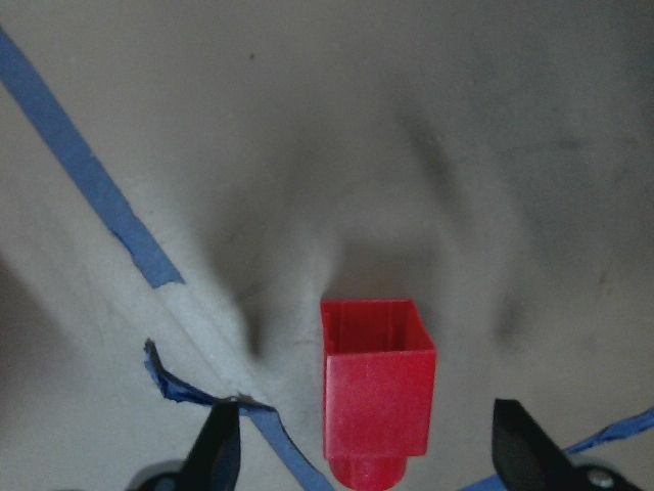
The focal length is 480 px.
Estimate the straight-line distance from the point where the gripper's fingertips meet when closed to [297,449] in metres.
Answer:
0.034

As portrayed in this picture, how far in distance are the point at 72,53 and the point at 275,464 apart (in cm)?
15.2

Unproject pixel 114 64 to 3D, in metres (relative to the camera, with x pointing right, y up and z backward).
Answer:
(-0.058, 0.049, -0.128)

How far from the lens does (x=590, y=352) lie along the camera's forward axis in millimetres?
168

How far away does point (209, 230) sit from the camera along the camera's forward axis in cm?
14.6

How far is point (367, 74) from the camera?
0.132 meters

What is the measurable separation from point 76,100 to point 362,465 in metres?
0.133

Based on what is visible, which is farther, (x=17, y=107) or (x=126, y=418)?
(x=126, y=418)

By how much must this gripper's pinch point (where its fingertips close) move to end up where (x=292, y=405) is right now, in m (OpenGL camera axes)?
(-0.025, 0.000, -0.010)

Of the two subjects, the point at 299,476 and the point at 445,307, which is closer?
the point at 445,307

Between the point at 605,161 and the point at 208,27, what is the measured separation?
12.2cm

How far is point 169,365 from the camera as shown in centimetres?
16.2

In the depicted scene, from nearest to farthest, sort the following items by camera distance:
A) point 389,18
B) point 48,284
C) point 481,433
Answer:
point 389,18 → point 48,284 → point 481,433

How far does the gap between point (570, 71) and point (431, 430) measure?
5.09 inches

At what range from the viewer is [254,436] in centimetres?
17.4

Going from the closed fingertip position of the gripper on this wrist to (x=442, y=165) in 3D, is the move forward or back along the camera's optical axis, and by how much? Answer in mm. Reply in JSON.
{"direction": "back", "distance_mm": 18}

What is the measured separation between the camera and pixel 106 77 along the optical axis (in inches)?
5.08

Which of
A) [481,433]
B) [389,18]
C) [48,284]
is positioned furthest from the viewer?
[481,433]

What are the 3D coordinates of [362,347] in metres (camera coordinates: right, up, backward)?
(0.010, -0.030, -0.143)

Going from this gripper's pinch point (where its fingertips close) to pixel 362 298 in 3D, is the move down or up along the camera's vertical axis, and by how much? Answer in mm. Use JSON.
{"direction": "up", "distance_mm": 40}

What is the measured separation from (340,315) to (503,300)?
0.055m

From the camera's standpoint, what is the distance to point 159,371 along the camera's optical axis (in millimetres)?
162

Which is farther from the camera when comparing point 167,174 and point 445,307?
point 445,307

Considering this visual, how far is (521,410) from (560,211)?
6.2 cm

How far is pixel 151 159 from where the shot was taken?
5.40 inches

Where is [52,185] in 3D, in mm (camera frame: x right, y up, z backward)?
(-81, 17, -138)

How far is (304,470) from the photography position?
0.593ft
